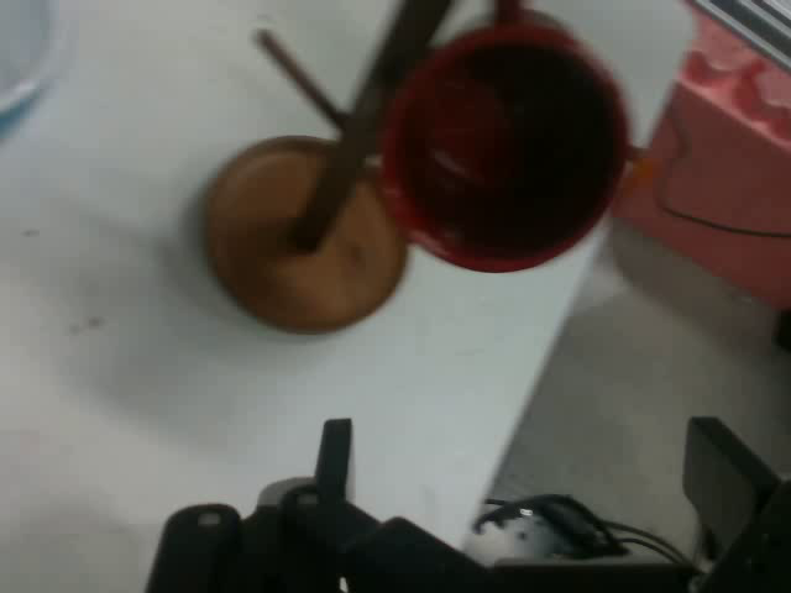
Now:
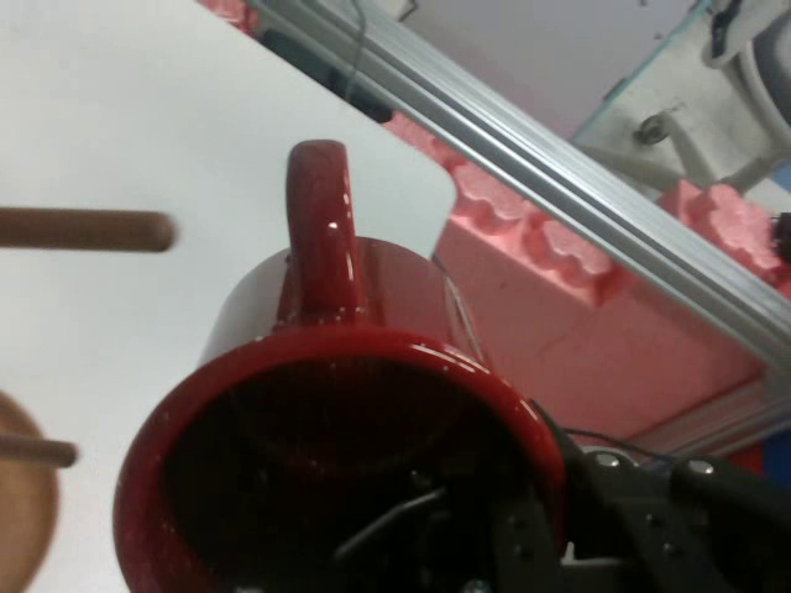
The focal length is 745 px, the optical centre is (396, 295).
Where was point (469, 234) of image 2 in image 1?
[682, 87]
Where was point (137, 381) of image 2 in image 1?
hidden
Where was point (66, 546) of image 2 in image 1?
[416, 273]
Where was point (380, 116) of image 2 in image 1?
out of view
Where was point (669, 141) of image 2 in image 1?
out of view
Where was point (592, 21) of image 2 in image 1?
out of view
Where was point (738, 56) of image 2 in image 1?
out of view
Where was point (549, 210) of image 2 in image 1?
[771, 56]
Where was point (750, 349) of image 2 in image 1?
out of view
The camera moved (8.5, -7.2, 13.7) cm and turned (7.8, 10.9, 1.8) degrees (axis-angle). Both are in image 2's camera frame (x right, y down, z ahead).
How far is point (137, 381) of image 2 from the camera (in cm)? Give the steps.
Same point in image 1: hidden, so can't triangulate
Depth ≈ 45.2 cm
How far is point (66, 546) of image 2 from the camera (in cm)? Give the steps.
Same point in image 1: (416, 273)
Lens distortion: small
Without the rotation = (416, 273) rotated by (-7.8, -10.9, -1.8) degrees = (274, 377)
Parallax in x = 274 − 66 = 208 px
Pixels from centre = 274 − 396 = -122 px
Depth = (focal length × move right − pixels from centre × move ahead) ÷ parallax = (745 × 8.5 − (-122) × 13.7) ÷ 208 = (6332.5 − (-1671.4)) ÷ 208 = 8003.9 ÷ 208 = 38.5 cm
